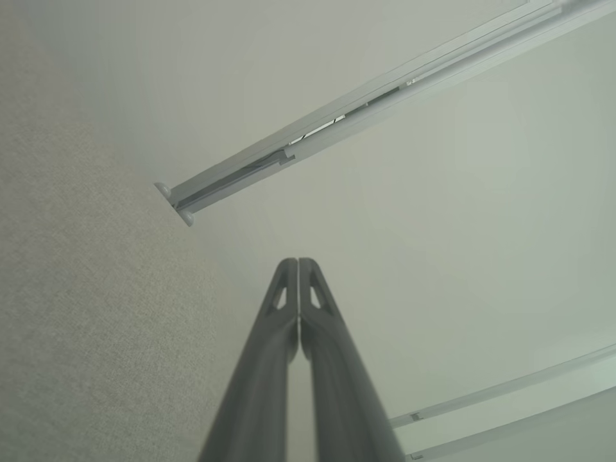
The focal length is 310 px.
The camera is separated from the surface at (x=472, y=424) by 117 centimeters.
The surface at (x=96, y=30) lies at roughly 53 centimeters from the camera.
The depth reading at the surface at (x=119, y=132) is 60 centimeters.
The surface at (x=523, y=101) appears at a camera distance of 68 centimeters.
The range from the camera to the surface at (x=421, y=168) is 73 centimeters.
